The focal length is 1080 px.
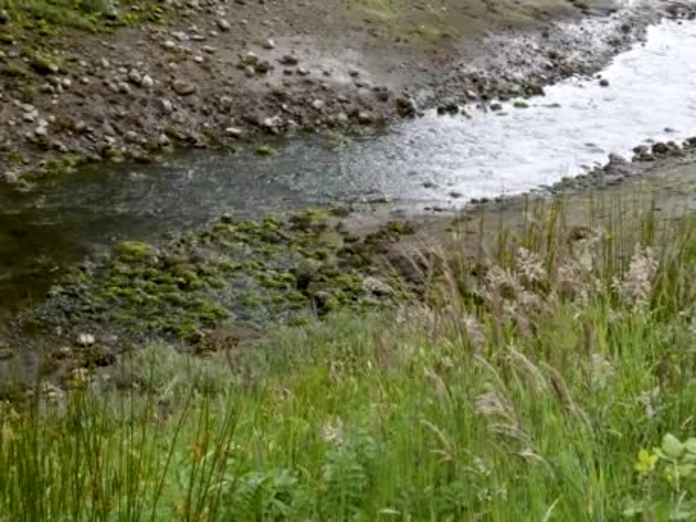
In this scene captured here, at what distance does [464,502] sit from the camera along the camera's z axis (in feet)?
9.38

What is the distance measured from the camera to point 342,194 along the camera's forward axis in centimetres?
1387

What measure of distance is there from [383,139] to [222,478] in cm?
1374

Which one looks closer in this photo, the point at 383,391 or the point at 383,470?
the point at 383,470

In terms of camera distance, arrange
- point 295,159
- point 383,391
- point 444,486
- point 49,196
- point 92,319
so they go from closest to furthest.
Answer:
point 444,486 < point 383,391 < point 92,319 < point 49,196 < point 295,159

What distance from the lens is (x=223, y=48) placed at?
1736 cm

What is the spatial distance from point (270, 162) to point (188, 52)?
3161mm

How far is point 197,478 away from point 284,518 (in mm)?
316

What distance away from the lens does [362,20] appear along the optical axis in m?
20.0

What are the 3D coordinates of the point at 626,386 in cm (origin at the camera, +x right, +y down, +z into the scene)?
(90, 41, 350)

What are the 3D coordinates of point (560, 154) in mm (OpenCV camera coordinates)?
(3220, -1604, 16294)

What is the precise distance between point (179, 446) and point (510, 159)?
12.3 m

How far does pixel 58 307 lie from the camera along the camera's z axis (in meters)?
9.94

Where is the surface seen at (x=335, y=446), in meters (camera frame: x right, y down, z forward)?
(-0.04, 0.58, 3.36)

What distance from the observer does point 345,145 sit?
15.9 m

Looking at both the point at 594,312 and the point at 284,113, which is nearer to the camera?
the point at 594,312

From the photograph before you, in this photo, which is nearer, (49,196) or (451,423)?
(451,423)

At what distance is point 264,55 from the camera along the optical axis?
57.7 ft

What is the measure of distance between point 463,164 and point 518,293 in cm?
1196

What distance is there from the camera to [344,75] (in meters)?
18.0

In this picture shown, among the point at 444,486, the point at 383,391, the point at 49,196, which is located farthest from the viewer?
the point at 49,196

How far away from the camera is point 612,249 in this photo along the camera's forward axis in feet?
20.3

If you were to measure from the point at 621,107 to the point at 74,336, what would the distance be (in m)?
12.4
